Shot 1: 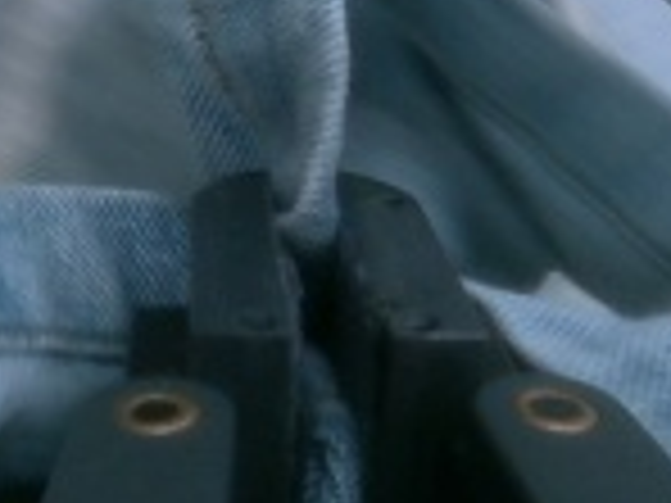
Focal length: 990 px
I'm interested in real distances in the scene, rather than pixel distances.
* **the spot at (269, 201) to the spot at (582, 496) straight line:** 43 millimeters.
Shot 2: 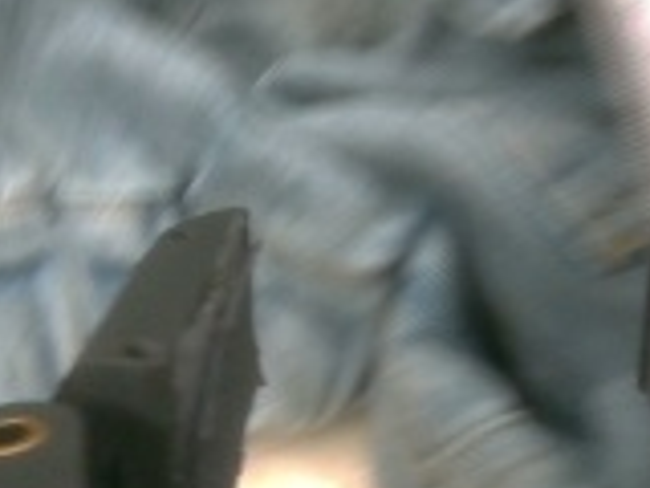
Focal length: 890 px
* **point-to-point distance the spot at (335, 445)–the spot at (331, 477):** 7 millimeters.
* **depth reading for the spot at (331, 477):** 196 millimeters.
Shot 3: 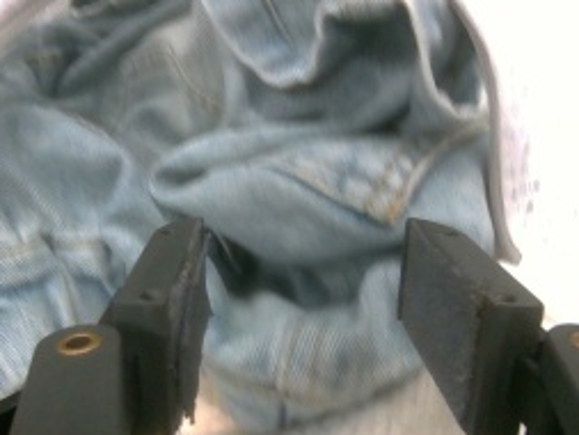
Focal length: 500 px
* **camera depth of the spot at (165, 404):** 72 millimeters.
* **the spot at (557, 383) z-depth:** 66 millimeters.
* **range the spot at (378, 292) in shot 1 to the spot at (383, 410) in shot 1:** 10 millimeters.
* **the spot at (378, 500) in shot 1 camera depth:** 79 millimeters.
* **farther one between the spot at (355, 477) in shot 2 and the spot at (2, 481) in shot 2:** The spot at (355, 477) in shot 2.
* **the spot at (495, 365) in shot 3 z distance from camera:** 75 millimeters.
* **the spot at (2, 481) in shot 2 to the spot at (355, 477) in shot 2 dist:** 139 millimeters.
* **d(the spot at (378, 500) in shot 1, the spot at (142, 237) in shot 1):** 33 millimeters.
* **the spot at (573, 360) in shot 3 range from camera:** 66 millimeters.
